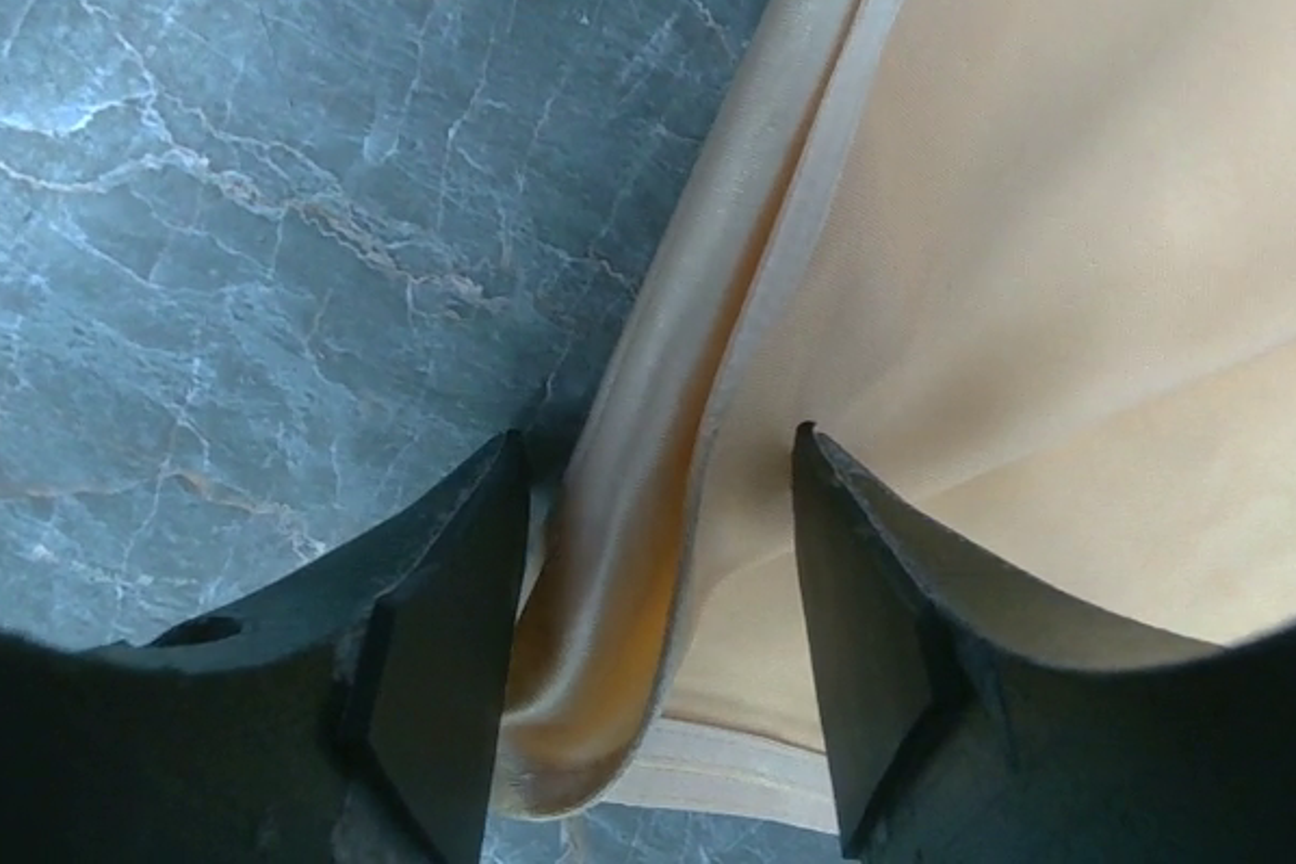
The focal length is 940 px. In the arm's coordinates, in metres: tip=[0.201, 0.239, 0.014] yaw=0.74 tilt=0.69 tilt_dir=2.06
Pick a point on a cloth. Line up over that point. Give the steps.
Cloth: pixel (1130, 237)
Going straight down, the gripper lands at: (658, 451)
Gap right in the image ≈ 0.085 m
Gap up in the image ≈ 0.032 m
Image right, in the arm's axes = (cos(yaw), sin(yaw)) = (cos(0.74), sin(0.74)) = (0.738, 0.674)
Image up, in the arm's axes = (-sin(yaw), cos(yaw)) = (-0.674, 0.738)
Move = gap right · image right + gap up · image up = 0.085 · (0.738, 0.674) + 0.032 · (-0.674, 0.738) = (0.041, 0.081) m
New position = tip + move = (0.201, 0.239) + (0.041, 0.081) = (0.242, 0.320) m
Distance to move = √(0.041² + 0.081²) = 0.091 m
Lined up before moving (within 0.02 m)? 0.091 ≥ 0.02, so no
